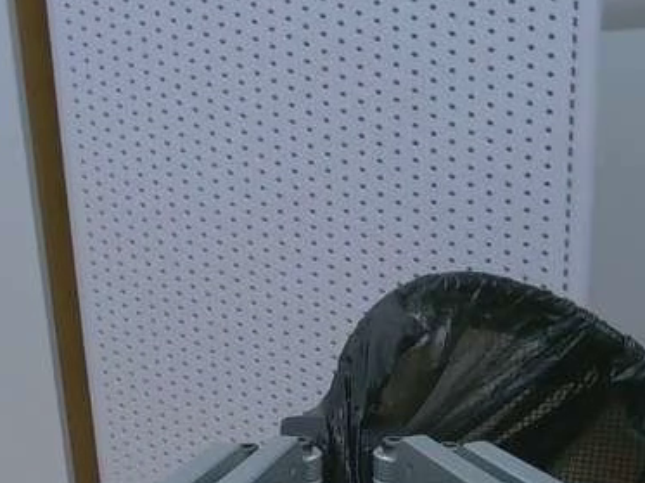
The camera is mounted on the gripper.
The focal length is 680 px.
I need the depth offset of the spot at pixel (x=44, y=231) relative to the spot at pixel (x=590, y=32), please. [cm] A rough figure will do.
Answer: 21 centimeters
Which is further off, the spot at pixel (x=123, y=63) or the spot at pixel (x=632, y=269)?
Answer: the spot at pixel (x=632, y=269)
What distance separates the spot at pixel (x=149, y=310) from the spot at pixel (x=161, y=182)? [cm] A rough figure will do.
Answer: 14 centimeters
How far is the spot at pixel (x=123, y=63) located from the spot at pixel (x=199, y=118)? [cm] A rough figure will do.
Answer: 10 centimeters
